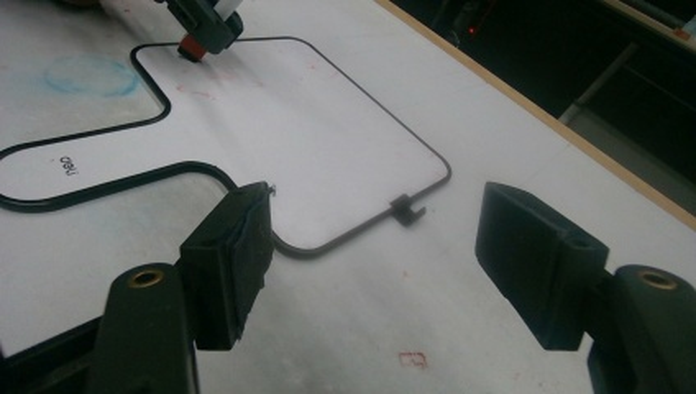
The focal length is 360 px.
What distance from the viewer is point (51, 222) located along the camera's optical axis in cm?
15.2

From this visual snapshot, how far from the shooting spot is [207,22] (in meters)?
0.222

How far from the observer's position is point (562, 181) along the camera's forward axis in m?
0.329

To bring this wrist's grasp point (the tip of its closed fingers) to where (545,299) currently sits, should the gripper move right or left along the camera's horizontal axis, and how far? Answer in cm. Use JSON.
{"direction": "right", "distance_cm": 3.3}

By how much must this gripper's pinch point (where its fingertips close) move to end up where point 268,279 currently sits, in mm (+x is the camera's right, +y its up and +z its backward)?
(-46, -32, -55)

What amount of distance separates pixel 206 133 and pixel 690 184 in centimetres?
175.4

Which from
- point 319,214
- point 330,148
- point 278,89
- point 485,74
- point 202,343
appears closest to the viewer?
point 202,343

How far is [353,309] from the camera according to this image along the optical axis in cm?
17.2

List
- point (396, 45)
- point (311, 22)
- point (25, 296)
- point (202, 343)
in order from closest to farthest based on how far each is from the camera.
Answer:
point (202, 343) → point (25, 296) → point (311, 22) → point (396, 45)

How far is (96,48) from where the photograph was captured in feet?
0.789

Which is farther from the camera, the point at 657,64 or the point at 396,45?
the point at 657,64

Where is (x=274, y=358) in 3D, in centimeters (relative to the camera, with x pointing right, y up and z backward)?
(-3.0, -6.6, -14.5)

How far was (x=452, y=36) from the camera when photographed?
1.868 metres

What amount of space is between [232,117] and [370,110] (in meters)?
0.114

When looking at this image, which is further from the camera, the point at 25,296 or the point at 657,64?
the point at 657,64

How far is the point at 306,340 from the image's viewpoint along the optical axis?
0.154m

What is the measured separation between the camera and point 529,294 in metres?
0.081

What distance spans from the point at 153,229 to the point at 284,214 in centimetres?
6.3

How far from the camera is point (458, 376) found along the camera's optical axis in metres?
0.166

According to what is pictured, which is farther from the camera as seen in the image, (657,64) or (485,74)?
(657,64)

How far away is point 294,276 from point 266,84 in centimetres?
16.1

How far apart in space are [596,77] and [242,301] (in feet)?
5.749

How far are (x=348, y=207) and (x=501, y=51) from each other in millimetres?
1866

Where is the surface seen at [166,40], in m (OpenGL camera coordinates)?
(-0.140, 0.121, -0.274)

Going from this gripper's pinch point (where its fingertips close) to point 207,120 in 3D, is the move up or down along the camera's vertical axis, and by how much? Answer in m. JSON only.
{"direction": "up", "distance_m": 0.054}

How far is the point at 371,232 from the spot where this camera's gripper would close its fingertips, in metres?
0.097

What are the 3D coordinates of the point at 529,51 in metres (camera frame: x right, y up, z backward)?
(0.842, 0.672, -1.642)
